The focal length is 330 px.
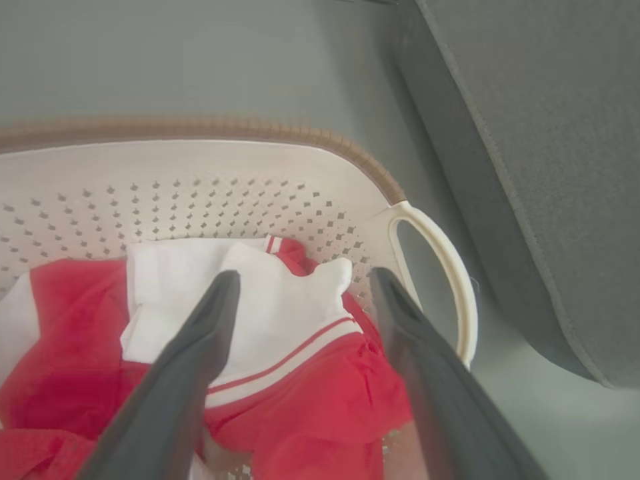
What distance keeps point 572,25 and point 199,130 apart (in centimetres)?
32.5

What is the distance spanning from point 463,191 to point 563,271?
0.137m

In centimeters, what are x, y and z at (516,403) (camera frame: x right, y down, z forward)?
(27.7, 23.0, 44.2)

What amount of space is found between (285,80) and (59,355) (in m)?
0.423

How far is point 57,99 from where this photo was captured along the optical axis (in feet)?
1.051

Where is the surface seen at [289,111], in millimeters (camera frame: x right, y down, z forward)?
(-42, -178, 453)

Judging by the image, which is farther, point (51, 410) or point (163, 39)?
point (163, 39)

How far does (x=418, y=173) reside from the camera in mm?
516

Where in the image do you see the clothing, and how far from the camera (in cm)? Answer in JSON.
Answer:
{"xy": [319, 413], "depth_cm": 16.0}

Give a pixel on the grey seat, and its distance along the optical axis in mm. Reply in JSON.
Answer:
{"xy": [584, 199], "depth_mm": 286}

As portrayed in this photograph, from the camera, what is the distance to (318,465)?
0.160 m

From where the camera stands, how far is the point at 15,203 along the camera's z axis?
16.8cm

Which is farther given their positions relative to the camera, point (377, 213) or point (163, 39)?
point (163, 39)

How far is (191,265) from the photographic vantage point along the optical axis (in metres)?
0.295

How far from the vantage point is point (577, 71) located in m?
0.278

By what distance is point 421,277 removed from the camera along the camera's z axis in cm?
44.1

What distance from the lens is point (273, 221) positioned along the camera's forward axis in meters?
0.298

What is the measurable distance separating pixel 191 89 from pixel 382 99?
0.308 meters

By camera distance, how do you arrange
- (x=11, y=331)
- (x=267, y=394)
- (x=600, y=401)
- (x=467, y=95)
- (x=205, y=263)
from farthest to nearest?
(x=600, y=401) > (x=467, y=95) > (x=205, y=263) > (x=11, y=331) > (x=267, y=394)

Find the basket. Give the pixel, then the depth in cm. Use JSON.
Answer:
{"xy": [151, 180], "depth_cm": 20.1}
